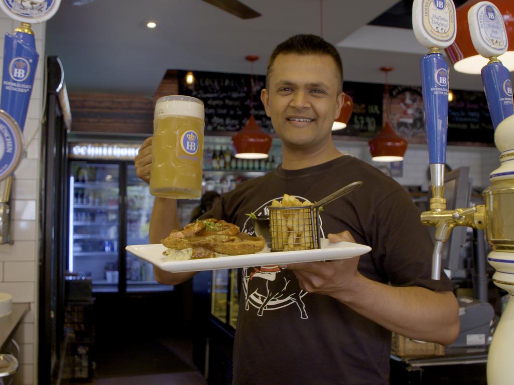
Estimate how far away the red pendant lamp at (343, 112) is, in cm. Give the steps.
Edges: (348, 94), (334, 131)
True span: about 30.5 cm
Span in pixels = sqrt((348 - 334)^2 + (131 - 94)^2) = 40 px
Focal length: about 490 px
Depth = focal length * true span / span in pixels = 490 * 30.5 / 40 = 373.6 cm
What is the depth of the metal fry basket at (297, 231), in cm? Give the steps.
Edges: (269, 228), (320, 228)
True span: about 11.2 cm
Span in pixels = 320 - 269 = 51 px
Depth = focal length * true span / span in pixels = 490 * 11.2 / 51 = 107.6 cm
